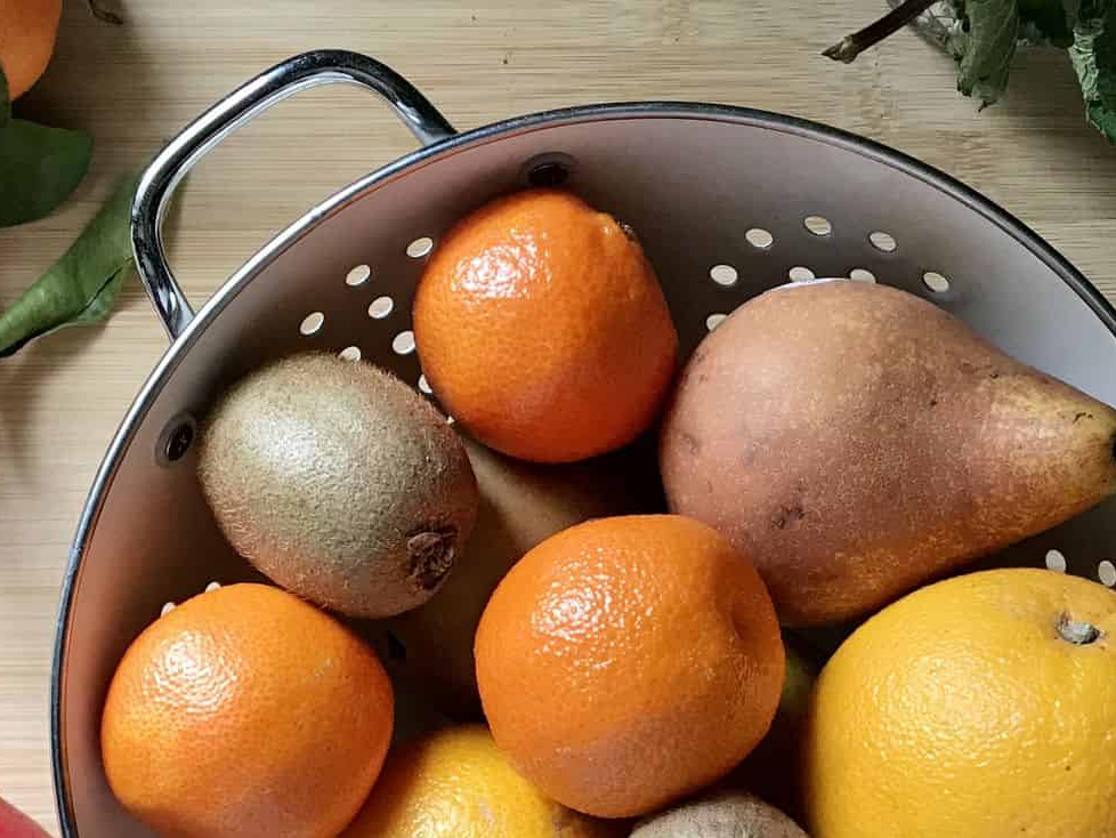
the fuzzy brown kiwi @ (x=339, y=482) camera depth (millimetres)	479
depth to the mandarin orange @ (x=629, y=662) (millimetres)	462
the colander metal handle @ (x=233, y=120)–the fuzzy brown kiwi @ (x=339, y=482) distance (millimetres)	79
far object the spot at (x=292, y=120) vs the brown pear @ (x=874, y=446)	spot at (x=292, y=120)
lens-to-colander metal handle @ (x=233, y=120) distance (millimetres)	479
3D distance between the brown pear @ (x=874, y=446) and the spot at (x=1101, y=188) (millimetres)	124
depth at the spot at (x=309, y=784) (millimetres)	483
